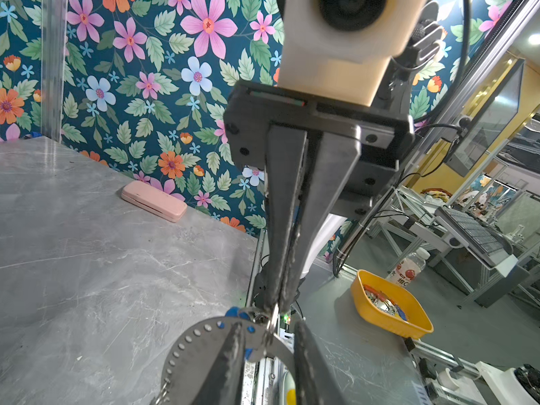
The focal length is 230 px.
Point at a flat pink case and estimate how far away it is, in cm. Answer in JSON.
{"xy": [154, 201], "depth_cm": 62.4}
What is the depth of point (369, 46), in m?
0.072
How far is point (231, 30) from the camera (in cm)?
57.9
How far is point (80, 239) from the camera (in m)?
0.470
